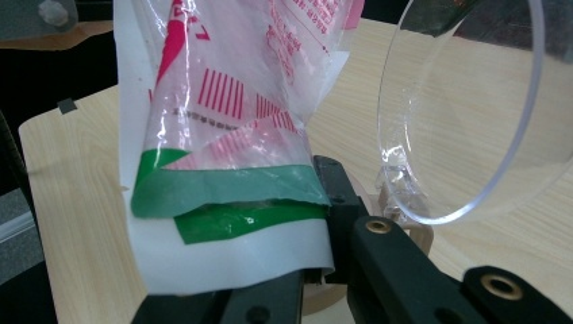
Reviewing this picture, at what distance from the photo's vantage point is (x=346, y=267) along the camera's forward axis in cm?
7.9

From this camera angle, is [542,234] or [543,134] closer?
[543,134]

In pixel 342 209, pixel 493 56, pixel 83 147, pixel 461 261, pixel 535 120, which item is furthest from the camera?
pixel 83 147

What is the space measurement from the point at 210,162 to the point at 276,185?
1.6 cm

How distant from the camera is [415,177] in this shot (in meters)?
0.12

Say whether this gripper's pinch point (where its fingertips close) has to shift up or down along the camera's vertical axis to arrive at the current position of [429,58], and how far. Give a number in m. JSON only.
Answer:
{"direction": "up", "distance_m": 0.049}

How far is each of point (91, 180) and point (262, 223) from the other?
31.3 cm

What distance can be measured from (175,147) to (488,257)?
0.22 metres

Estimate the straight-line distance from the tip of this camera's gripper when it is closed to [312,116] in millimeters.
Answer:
241

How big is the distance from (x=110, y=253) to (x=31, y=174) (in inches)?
7.05

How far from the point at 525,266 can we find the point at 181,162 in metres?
0.23

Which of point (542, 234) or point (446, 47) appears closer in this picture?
point (446, 47)

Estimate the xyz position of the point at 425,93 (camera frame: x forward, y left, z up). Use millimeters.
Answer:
(124, -59, 29)

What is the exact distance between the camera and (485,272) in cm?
6.1

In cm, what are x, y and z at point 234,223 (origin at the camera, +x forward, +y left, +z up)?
(6.3, 1.1, -1.3)

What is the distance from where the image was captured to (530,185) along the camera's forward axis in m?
0.07

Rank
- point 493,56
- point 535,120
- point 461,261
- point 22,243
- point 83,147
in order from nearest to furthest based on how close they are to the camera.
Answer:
point 535,120, point 493,56, point 461,261, point 83,147, point 22,243

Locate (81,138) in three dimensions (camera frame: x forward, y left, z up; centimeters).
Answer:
(37.0, 25.9, 3.0)

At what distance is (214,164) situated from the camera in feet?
0.21

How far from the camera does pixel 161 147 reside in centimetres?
6.2

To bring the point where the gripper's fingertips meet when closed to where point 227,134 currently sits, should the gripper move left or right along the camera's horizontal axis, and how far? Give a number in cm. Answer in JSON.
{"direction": "left", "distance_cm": 2.2}

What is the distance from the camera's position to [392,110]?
129mm

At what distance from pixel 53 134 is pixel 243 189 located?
1.438 feet

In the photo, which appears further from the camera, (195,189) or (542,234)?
(542,234)

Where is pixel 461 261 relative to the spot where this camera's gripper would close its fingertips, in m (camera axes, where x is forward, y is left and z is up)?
(0.086, -0.111, -0.061)

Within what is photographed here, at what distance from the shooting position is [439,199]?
10.9 cm

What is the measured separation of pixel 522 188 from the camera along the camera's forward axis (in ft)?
0.22
